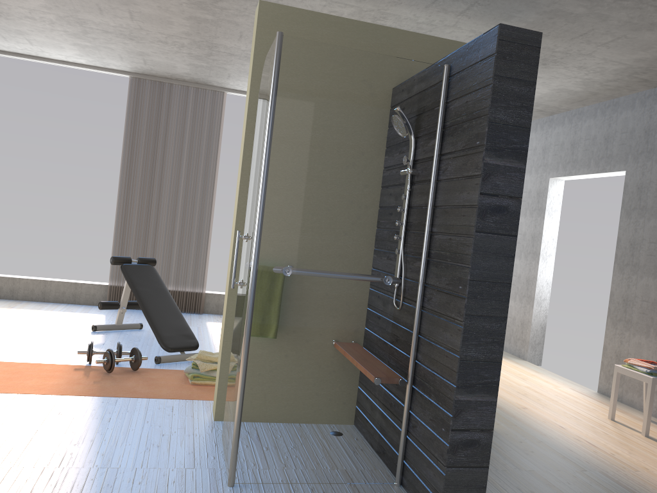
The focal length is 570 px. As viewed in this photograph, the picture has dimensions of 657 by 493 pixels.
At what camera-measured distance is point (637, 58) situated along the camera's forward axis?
430 cm

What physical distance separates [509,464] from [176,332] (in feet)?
9.31

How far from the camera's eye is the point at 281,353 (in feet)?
8.62

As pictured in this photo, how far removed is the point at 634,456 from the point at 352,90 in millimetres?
2939

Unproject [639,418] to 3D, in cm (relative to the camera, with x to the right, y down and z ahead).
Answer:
(248, 137, 455)

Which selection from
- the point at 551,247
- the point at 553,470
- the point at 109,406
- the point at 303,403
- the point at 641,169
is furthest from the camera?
the point at 551,247

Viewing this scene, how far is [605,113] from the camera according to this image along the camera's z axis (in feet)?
18.2

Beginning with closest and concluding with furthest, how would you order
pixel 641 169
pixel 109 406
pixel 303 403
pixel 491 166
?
pixel 491 166, pixel 303 403, pixel 109 406, pixel 641 169

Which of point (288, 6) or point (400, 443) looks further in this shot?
point (288, 6)

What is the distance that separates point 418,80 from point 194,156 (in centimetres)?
467

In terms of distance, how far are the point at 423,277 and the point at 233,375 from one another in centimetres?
106

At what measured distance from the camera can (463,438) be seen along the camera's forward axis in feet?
7.91

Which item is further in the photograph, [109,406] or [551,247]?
[551,247]

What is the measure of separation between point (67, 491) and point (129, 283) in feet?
9.34

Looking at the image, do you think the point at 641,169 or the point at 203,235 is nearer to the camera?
the point at 641,169

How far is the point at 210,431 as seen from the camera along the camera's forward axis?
326 centimetres

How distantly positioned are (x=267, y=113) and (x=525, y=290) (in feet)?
15.8

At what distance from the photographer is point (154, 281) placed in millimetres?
5267

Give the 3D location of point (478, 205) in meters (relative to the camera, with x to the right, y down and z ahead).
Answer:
(0.62, -0.17, 2.36)

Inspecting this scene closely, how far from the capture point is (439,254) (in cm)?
267

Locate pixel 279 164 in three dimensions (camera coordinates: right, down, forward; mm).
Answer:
(-222, -370, 2573)

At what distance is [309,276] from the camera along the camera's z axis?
2638 mm

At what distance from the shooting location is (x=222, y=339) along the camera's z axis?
11.2 ft
